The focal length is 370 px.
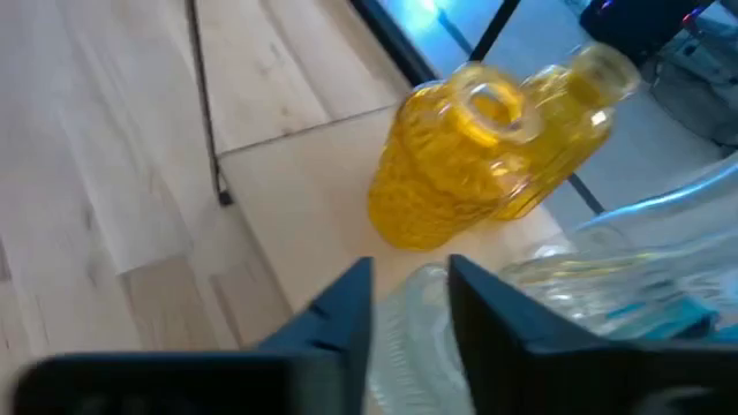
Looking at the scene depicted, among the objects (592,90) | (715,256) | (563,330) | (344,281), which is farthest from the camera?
(592,90)

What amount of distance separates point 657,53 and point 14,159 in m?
3.308

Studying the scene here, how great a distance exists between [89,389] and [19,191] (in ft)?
0.868

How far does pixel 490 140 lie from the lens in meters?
0.157

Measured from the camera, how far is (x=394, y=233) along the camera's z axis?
22.1 cm

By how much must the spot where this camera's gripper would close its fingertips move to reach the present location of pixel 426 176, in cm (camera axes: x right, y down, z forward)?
(1.3, -3.3, 6.7)

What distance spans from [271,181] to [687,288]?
201 mm

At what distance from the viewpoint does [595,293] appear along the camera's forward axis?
16.4cm

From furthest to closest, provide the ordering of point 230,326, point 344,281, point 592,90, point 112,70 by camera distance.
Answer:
point 112,70, point 230,326, point 592,90, point 344,281

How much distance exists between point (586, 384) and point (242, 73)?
33.2 cm

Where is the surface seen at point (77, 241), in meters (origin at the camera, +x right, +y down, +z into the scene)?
(-0.176, 0.020, 0.219)

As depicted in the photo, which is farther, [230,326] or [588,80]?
[230,326]

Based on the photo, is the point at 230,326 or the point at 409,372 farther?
the point at 230,326

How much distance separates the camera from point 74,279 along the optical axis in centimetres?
21.0

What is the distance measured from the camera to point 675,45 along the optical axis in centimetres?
254.1

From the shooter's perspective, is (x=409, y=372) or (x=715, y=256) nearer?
(x=715, y=256)

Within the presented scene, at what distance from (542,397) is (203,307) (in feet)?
0.699

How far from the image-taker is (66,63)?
0.886ft

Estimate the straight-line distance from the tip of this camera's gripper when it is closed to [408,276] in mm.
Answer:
116

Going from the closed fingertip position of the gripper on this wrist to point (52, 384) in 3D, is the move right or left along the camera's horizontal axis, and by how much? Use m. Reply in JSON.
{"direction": "left", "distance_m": 0.041}

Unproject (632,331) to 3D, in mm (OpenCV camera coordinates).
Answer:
(100, 48, 145)

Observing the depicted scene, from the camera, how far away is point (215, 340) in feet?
0.710

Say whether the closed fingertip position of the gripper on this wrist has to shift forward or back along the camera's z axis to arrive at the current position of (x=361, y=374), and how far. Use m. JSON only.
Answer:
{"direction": "back", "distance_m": 0.035}

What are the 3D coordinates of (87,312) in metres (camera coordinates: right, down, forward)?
(-0.159, 0.057, 0.204)

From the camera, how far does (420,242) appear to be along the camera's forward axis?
222mm

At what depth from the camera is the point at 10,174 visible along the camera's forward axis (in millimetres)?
225

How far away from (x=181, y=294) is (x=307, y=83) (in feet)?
0.665
